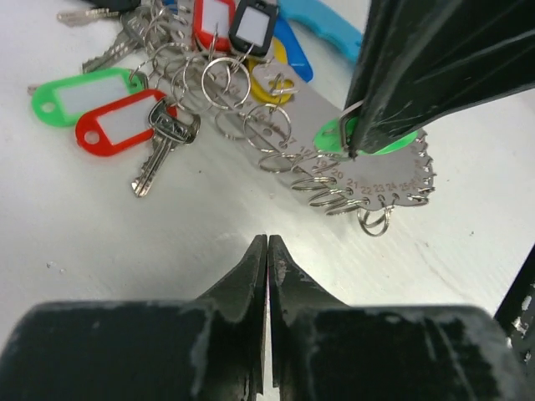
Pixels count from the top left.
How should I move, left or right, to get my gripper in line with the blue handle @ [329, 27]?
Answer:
right
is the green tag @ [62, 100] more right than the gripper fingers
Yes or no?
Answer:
no
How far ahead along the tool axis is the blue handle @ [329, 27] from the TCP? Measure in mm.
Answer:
133 mm
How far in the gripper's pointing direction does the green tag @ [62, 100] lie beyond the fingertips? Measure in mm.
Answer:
52 mm
